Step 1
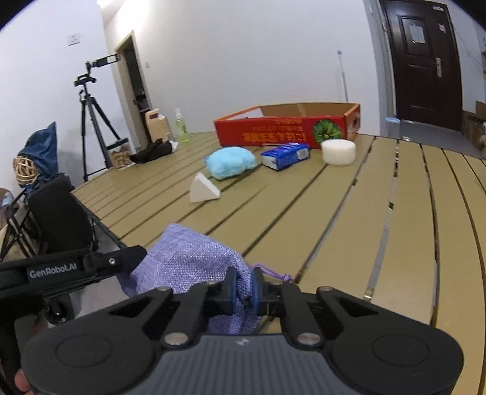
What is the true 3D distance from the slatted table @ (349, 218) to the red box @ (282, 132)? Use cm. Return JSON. {"value_cm": 29.3}
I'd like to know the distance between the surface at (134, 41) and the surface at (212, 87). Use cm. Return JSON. {"value_cm": 184.4}
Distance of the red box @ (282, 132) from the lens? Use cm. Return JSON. {"value_cm": 45.3}
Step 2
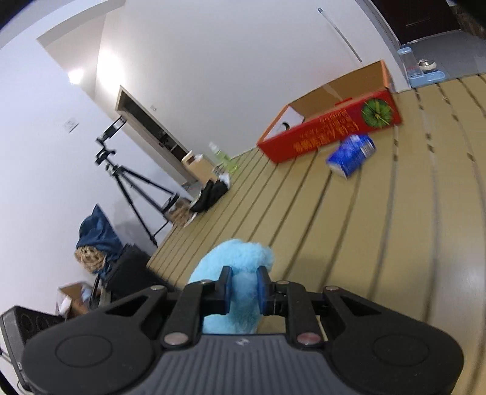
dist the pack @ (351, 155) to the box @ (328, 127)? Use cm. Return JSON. {"value_cm": 11.1}
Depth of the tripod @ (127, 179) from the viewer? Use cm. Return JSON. {"value_cm": 110.3}
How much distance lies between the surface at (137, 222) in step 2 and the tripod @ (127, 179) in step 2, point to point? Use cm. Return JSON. {"value_cm": 39.3}
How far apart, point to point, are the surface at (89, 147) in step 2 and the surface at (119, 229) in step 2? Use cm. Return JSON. {"value_cm": 60.5}
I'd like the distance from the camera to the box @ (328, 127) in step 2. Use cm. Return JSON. {"value_cm": 38.4}
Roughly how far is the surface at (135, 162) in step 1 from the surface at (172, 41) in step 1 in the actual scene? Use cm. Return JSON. {"value_cm": 233.2}
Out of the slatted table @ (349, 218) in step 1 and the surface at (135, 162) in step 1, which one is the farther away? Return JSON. {"value": "surface at (135, 162) in step 1"}
